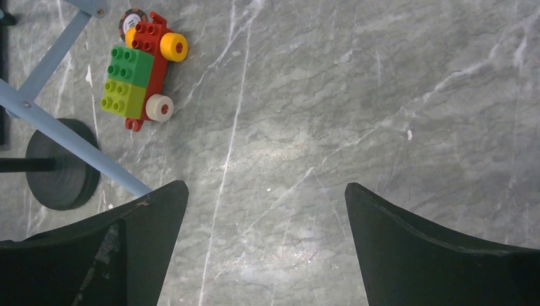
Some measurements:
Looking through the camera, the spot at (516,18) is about 20 cm away.
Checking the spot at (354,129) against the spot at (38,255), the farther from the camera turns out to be the spot at (354,129).
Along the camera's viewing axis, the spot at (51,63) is 22 cm out.
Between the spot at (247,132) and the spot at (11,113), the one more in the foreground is the spot at (11,113).
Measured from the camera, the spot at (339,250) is 24 cm away.
